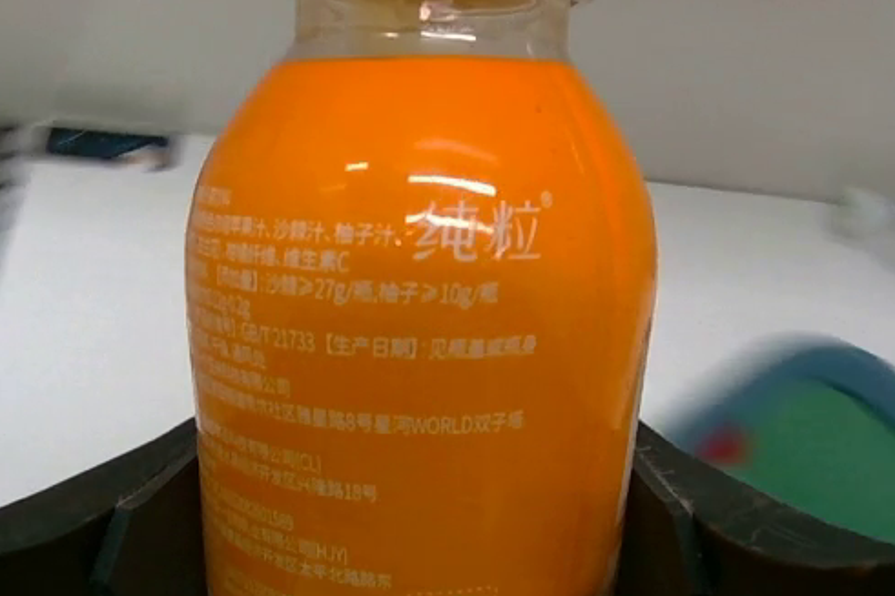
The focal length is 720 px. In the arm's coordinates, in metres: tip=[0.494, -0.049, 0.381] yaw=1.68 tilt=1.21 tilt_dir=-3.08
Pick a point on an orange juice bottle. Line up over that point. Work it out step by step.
Orange juice bottle: at (421, 336)
Going straight down, the gripper lands at: (421, 404)
Offset right in the picture ≈ -0.006 m
Offset up in the picture ≈ -0.010 m, after correcting for the viewing angle (in raw pixels, the point is above the landing spot)
Picture right, in the arm's axes = (cos(yaw), sin(yaw)) = (cos(1.68), sin(1.68)) = (-0.109, 0.994)
Picture up, in the arm's axes = (-sin(yaw), cos(yaw)) = (-0.994, -0.109)
Move = offset right × picture right + offset up × picture up = -0.006 × (-0.109, 0.994) + (-0.010) × (-0.994, -0.109) = (0.011, -0.005) m
Goal = tip + move = (0.494, -0.049) + (0.011, -0.005) = (0.505, -0.054) m
Length of the move = √(0.011² + (-0.005)²) = 0.012 m
Lined up before the move (within 0.02 m)? 0.012 < 0.02, so yes
